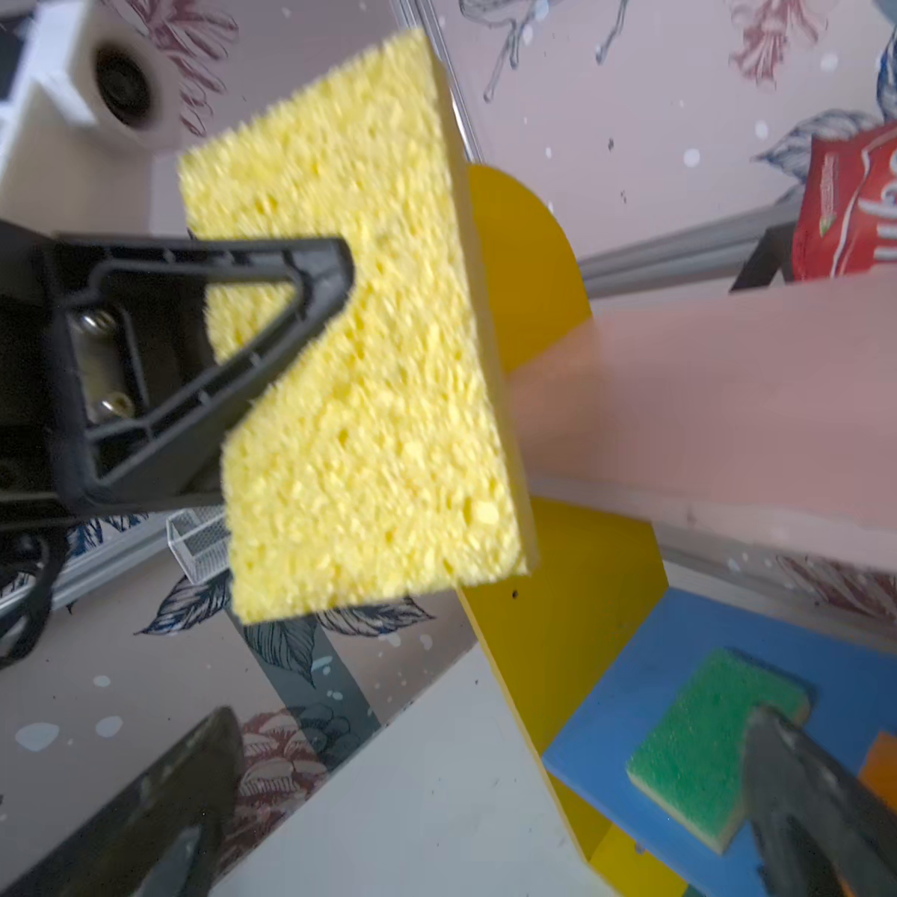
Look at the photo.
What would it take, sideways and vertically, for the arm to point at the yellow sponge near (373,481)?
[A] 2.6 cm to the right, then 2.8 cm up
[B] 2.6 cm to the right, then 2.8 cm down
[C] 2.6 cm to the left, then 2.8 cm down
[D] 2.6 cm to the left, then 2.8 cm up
D
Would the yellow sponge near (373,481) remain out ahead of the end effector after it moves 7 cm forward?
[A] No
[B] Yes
A
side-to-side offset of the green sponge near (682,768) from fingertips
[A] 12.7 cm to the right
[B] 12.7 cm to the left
A
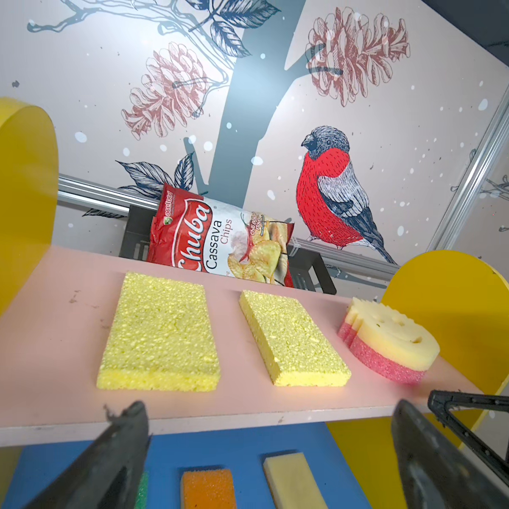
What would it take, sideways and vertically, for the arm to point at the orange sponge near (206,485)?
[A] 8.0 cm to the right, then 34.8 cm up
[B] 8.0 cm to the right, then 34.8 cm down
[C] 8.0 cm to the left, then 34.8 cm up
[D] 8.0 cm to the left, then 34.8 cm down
D
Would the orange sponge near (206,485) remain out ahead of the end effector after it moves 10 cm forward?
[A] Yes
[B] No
A
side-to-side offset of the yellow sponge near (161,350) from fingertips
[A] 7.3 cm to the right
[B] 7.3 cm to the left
B
